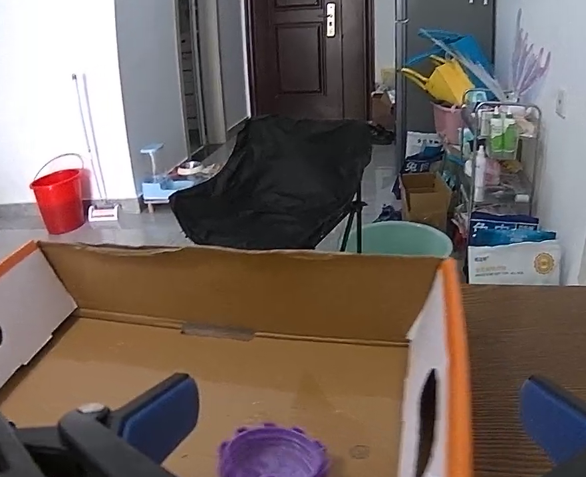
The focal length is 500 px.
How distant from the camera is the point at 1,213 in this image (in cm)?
291.5

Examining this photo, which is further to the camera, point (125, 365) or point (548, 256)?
point (548, 256)

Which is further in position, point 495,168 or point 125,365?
point 495,168

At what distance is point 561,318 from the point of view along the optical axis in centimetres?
33.7

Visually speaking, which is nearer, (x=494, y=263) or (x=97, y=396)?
(x=97, y=396)

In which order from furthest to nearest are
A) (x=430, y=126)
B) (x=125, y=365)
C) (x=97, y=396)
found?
(x=430, y=126) > (x=125, y=365) > (x=97, y=396)

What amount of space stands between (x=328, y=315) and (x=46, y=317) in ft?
0.737

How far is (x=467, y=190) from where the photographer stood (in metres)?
1.832

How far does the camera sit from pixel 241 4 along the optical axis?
4.194m

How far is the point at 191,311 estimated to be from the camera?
1.174 ft

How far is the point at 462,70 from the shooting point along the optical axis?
220.6 cm

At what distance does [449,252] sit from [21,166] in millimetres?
2556

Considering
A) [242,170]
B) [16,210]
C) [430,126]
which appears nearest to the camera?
[242,170]

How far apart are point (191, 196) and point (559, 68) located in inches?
49.98

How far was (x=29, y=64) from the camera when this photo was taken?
2465 millimetres

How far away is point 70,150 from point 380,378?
277.8cm

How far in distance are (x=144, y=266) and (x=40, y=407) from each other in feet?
0.418

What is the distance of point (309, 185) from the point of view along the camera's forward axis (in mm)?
1524

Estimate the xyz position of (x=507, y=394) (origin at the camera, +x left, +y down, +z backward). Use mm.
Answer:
(-130, 96, -273)

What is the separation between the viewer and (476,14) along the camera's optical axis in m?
2.398

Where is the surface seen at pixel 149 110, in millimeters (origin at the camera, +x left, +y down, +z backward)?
(874, -763, -2821)

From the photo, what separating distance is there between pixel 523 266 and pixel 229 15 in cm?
350.7

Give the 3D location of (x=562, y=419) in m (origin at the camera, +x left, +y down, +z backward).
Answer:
(-0.061, 0.042, -0.097)
